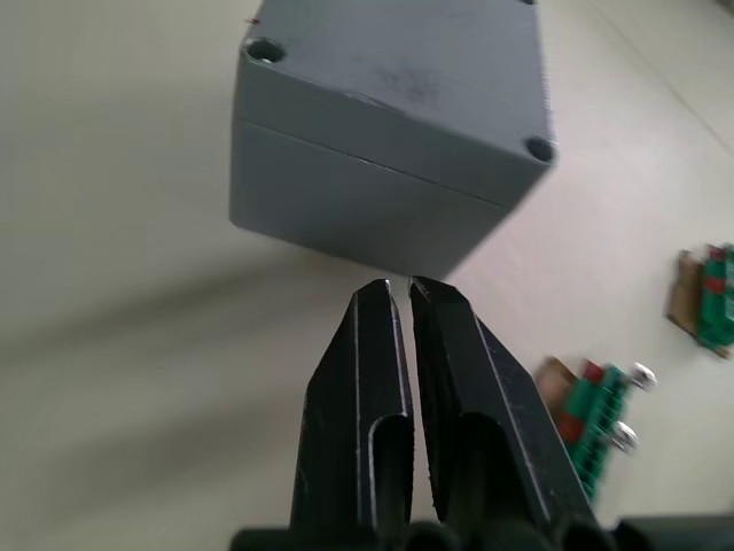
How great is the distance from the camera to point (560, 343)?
136 mm

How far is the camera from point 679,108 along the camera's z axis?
23.3 cm

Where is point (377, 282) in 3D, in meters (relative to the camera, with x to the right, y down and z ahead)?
(0.003, 0.003, 0.104)

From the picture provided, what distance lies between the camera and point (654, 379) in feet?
0.453

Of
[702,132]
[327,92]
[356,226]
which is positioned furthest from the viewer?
[702,132]

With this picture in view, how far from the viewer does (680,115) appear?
23.0 centimetres

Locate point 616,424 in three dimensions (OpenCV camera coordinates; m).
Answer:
(0.067, 0.041, 0.118)

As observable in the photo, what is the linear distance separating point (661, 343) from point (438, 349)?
0.372 ft

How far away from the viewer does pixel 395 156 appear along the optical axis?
3.79 inches

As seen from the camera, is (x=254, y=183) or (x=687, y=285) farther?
(x=687, y=285)

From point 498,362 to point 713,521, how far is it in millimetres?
32

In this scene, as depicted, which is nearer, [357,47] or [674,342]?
[357,47]

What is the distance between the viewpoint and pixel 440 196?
0.342 feet

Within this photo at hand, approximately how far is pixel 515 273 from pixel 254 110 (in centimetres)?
9.5

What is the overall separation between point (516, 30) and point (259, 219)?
3.40 inches

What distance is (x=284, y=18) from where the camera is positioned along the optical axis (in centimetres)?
9.2

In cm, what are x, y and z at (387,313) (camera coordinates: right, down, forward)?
(0.4, 0.9, 9.0)

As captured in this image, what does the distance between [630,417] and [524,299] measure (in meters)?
0.045

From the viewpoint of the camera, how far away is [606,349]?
0.139 metres

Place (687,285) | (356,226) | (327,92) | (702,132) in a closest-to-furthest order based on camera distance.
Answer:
(327,92) < (356,226) < (687,285) < (702,132)

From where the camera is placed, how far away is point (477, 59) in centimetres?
10.6

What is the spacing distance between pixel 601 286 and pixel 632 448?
2.12 inches

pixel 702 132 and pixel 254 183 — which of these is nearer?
pixel 254 183
